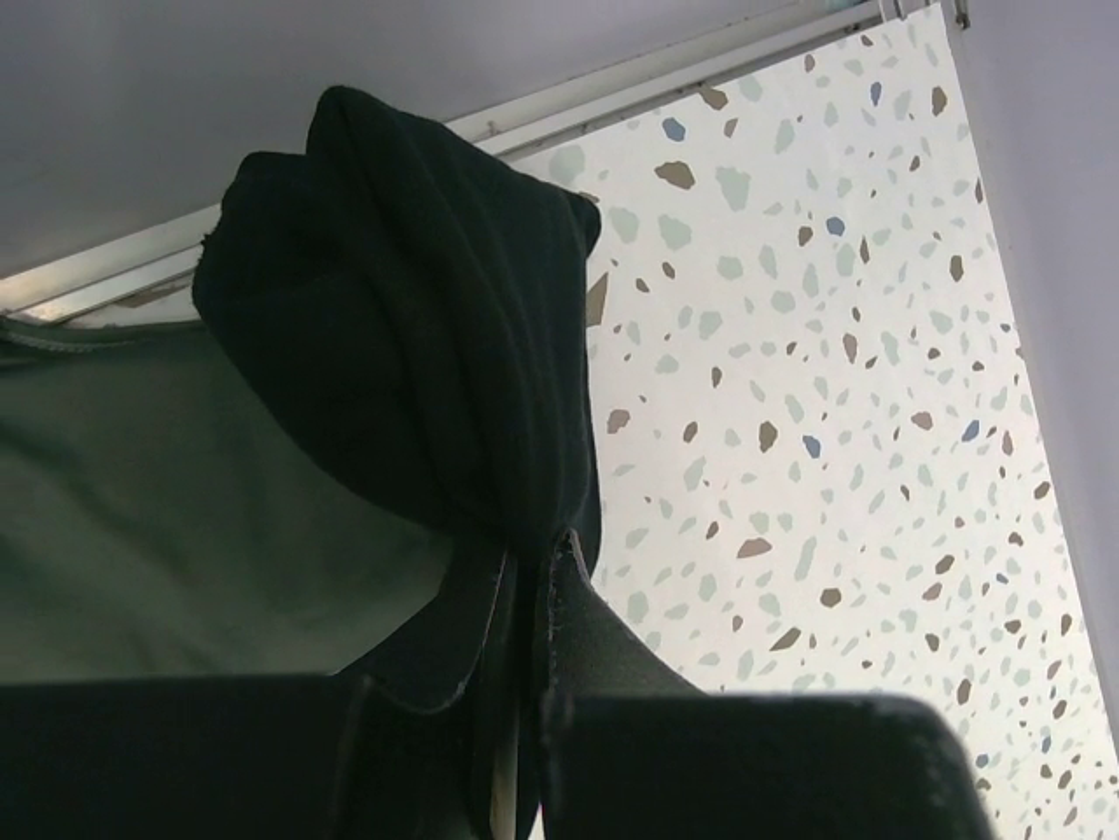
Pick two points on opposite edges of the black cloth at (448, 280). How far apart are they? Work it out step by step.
Real size: about 8.5 cm
Endpoints: (362, 493), (498, 161)
Apparent size = sqrt((498 - 362)^2 + (493 - 161)^2) = 359 px
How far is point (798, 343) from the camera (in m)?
0.443
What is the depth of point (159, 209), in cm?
30.8
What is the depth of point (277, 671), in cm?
31.1
